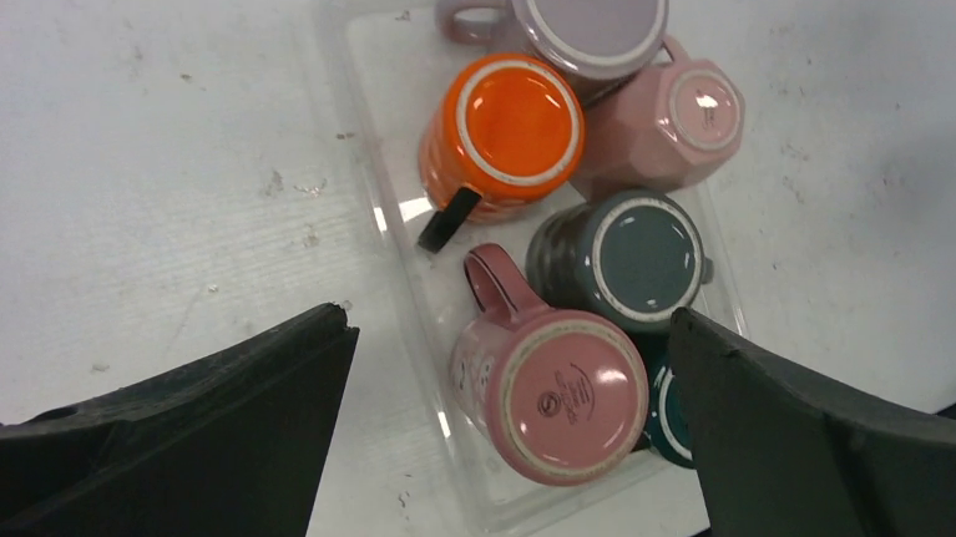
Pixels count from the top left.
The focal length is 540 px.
Question: Say whether the pink ghost mug near [549, 371] is left of the gripper.
Answer: No.

Question: What lateral offset do the fingertips have to make up to be aligned with the lilac mug near [588, 26], in inches? Count right as positive.
Answer: 1.5

Question: How far forward must the end effector still travel before its fingertips come level with the orange mug near [500, 150], in inches?
Answer: 5.8

Question: What is the depth value of the lilac mug near [588, 26], in inches?
Answer: 12.3

Question: quick check: the orange mug near [500, 150] left or right of the tool tip
Answer: left

Question: The pink ghost mug near [549, 371]: how far in front of the fingers, along the direction the hand points, in inches?
Answer: 1.6

